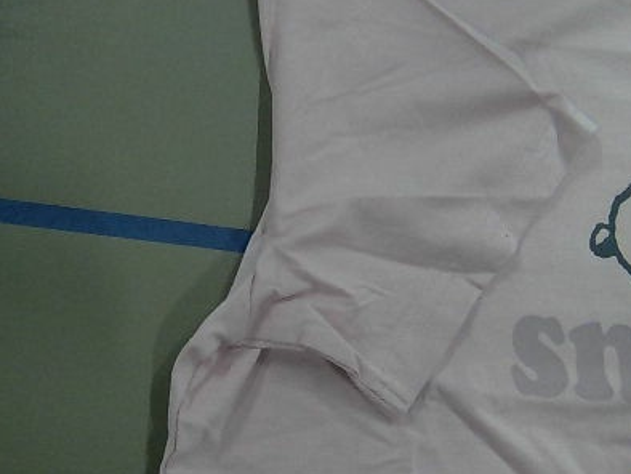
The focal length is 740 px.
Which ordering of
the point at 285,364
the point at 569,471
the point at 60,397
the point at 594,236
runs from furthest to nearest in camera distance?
the point at 594,236, the point at 569,471, the point at 285,364, the point at 60,397

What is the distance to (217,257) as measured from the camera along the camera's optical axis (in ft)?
0.988

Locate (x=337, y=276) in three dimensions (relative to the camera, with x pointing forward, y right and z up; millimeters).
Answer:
(310, 9, -16)

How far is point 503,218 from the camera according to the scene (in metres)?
0.339

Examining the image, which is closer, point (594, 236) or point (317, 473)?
point (317, 473)

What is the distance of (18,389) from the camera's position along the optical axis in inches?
10.63

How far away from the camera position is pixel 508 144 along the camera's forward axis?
0.348 meters

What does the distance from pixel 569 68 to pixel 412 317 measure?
149 millimetres

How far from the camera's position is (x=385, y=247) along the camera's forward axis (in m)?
0.319

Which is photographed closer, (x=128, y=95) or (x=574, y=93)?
(x=128, y=95)

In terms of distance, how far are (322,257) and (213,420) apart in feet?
0.261

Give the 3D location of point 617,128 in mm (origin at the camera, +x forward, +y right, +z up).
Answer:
(367, 142, 51)

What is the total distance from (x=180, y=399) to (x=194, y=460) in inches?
0.92

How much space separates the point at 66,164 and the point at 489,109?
19.0 cm

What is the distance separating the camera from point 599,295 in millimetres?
342

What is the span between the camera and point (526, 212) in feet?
1.124

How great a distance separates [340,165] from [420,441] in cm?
11.9

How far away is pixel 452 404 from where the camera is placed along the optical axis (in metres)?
0.311

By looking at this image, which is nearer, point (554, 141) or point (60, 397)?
point (60, 397)

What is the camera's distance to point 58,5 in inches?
12.12

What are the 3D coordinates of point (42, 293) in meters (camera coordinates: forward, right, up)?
(0.280, -0.105, -0.022)

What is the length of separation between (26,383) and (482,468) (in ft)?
0.604

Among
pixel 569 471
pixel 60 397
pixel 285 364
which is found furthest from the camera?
pixel 569 471
